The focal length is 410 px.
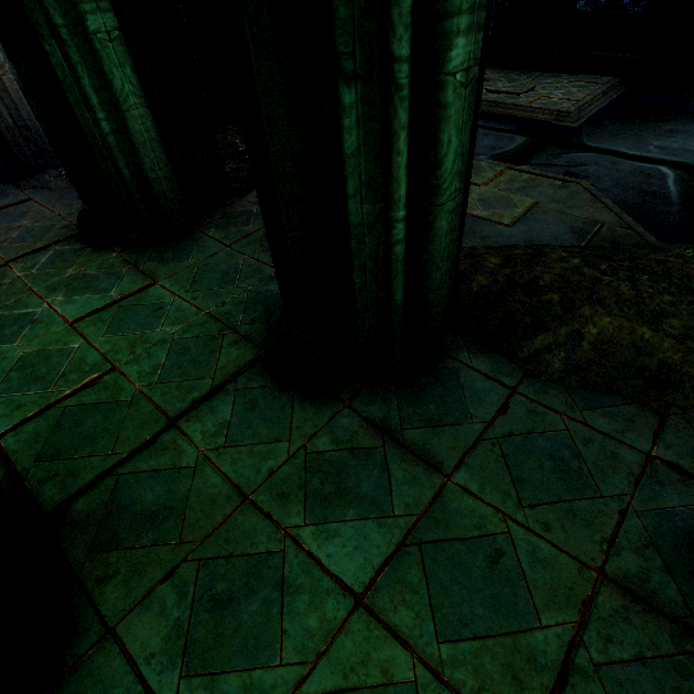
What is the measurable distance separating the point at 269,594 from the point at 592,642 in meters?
1.42

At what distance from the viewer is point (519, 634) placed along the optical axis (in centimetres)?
176

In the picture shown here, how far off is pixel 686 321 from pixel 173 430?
3.64 m

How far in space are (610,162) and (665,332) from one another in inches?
203

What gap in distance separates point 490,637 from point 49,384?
3.19 m

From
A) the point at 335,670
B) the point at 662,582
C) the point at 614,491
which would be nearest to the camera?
the point at 335,670

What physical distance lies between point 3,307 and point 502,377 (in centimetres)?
433

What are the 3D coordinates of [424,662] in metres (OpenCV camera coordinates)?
(0.33, 1.32, 1.72)

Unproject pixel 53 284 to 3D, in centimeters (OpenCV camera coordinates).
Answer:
(-277, -60, 399)

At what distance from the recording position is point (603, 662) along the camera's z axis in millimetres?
1646

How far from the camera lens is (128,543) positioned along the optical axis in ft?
7.24

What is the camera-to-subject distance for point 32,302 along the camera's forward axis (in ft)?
12.6

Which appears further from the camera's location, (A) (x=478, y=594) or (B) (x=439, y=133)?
(A) (x=478, y=594)

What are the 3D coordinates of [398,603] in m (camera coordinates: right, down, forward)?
(0.24, 1.18, 1.89)

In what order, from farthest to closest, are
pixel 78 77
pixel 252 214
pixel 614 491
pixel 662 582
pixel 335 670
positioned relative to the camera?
pixel 252 214 → pixel 78 77 → pixel 614 491 → pixel 662 582 → pixel 335 670

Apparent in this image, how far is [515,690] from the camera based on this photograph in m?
1.64

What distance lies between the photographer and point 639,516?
205 centimetres

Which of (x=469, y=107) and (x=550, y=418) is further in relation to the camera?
(x=550, y=418)

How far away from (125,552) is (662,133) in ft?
32.5

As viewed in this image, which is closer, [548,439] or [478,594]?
[478,594]

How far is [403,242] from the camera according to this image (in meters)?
2.06

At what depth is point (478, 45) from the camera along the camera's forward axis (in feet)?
5.28

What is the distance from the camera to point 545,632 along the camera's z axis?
5.77ft
